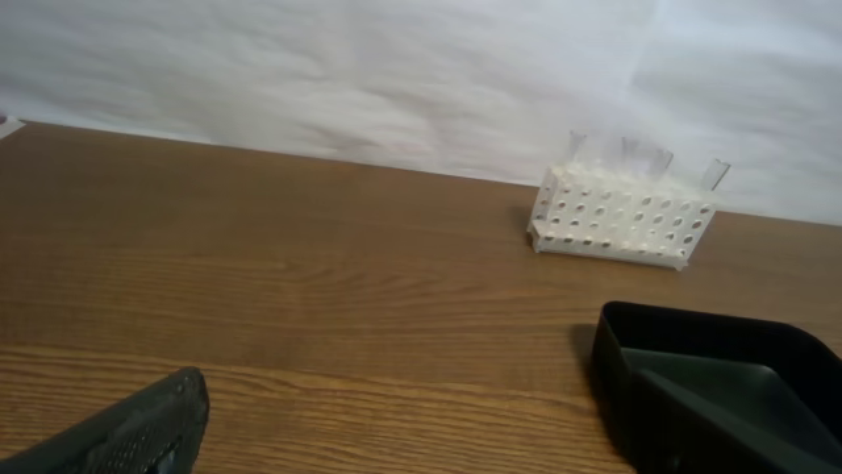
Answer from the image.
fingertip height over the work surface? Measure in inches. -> 6.6
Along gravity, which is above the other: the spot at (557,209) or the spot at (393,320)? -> spot at (557,209)
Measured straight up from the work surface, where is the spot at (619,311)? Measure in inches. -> 1.7
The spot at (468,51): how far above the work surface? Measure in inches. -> 6.8
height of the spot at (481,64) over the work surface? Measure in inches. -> 6.3
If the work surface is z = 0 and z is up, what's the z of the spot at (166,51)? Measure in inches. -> 4.8
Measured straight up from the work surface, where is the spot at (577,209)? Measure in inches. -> 2.2
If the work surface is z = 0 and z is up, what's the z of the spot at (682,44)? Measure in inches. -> 8.6
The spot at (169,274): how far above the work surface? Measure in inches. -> 0.0
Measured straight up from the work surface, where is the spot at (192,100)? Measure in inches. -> 2.4
